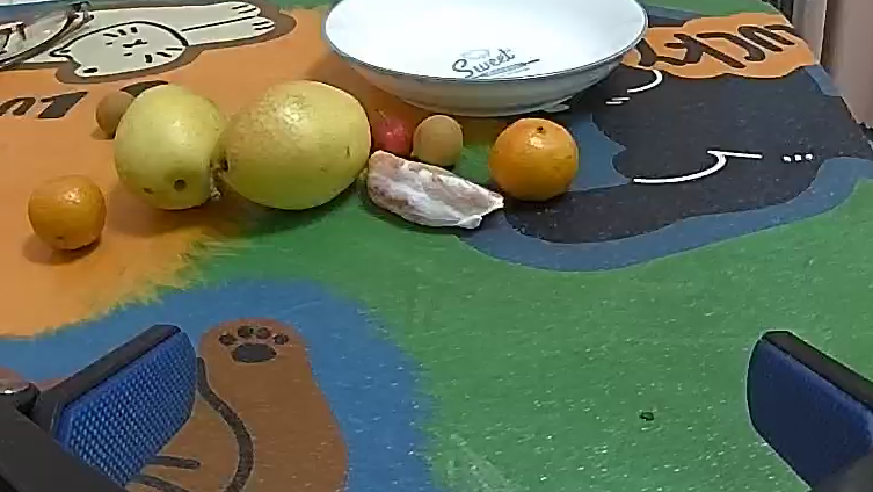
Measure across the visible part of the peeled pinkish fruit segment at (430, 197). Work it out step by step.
Physical size ≈ 6.4 cm
Opposite edges: (363, 177), (489, 215)
Apparent size = √((489 − 363)² + (215 − 177)²) = 132 px
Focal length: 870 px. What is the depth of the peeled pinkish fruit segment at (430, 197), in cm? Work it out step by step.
Distance from the camera = focal length × physical size / apparent size = 870 × 6.4 / 132 = 42.2 cm
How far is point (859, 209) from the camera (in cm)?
40.5
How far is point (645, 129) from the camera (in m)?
0.489
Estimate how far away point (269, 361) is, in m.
0.325
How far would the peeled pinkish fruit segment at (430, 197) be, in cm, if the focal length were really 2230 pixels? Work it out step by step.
Distance from the camera = focal length × physical size / apparent size = 2230 × 6.4 / 132 = 108.1 cm
